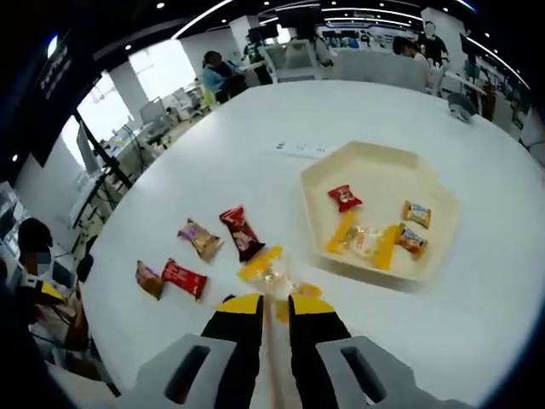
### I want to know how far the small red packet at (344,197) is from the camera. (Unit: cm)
~20.7 centimetres

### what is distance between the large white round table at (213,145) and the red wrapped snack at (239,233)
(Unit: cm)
~32.3 centimetres

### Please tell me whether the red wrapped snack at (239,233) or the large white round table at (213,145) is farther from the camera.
the large white round table

